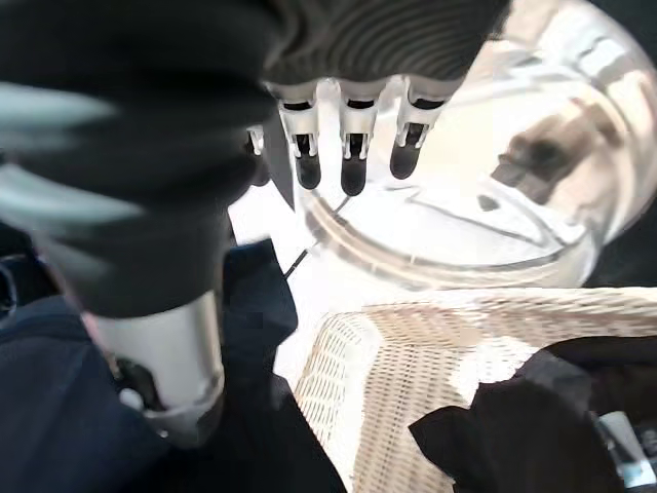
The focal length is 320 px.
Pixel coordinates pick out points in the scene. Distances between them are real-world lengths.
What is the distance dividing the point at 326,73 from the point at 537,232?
11.36 inches

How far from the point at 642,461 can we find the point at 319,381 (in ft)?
0.84

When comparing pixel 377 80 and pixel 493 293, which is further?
pixel 493 293

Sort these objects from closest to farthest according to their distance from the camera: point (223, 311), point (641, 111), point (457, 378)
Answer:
point (223, 311)
point (641, 111)
point (457, 378)

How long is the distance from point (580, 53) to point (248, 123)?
0.925ft

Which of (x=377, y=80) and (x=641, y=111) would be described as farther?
(x=641, y=111)

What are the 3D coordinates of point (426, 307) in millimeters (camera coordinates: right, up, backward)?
(108, -43, -308)

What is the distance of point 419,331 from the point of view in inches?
13.46

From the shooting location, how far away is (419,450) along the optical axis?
29.9 cm

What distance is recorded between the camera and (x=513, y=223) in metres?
0.29

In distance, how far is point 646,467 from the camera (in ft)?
0.55

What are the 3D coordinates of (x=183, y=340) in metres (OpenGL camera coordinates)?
(-0.029, -0.018, -0.073)

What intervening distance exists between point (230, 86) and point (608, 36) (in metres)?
0.28

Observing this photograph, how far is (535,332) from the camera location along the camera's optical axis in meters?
0.26

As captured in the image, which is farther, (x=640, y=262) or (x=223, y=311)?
(x=640, y=262)

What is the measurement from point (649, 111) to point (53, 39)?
322 mm

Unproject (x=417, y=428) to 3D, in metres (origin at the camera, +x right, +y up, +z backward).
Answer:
(0.090, -0.143, -0.280)

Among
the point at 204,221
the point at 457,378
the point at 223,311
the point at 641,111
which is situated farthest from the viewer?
the point at 457,378

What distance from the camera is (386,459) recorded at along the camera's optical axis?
323 mm

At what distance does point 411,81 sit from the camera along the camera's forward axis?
87 mm

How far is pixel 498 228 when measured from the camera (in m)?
0.30

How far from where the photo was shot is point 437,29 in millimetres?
64

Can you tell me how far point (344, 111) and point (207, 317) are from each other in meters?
0.11
